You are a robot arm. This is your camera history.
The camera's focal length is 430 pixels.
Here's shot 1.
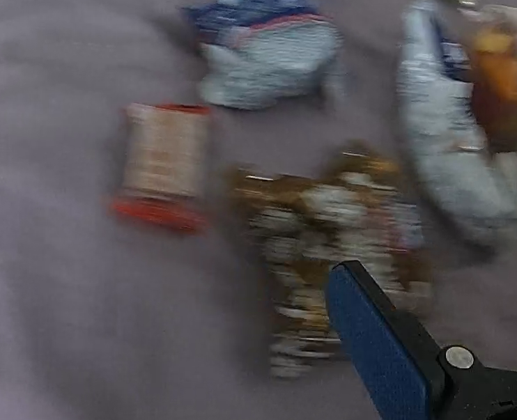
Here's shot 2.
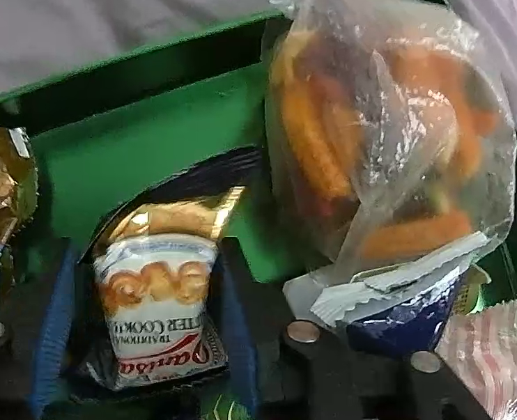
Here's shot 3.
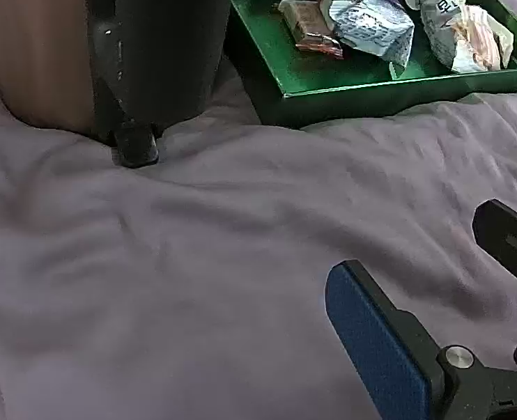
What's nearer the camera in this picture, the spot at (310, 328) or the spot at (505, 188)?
Pretty sure it's the spot at (310, 328).
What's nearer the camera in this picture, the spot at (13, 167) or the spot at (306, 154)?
The spot at (13, 167), it seems.
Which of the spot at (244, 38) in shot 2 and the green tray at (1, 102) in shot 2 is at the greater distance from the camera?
The spot at (244, 38) in shot 2 lies farther out.
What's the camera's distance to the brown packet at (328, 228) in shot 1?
Close to 15.8 cm.
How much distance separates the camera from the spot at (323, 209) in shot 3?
It's roughly 18.3 cm from the lens.
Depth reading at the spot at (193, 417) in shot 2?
Approximately 12.3 cm.
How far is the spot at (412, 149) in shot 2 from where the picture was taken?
The depth is 10.5 cm.
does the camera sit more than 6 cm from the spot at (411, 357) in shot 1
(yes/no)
Yes
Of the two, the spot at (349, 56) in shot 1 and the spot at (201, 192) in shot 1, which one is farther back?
Probably the spot at (349, 56) in shot 1.
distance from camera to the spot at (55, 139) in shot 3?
18.0 cm from the camera.
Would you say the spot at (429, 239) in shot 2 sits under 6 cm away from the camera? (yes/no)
No
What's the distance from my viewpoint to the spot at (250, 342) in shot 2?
I'd say 8.3 cm.
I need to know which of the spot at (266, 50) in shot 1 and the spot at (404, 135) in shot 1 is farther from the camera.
The spot at (404, 135) in shot 1.
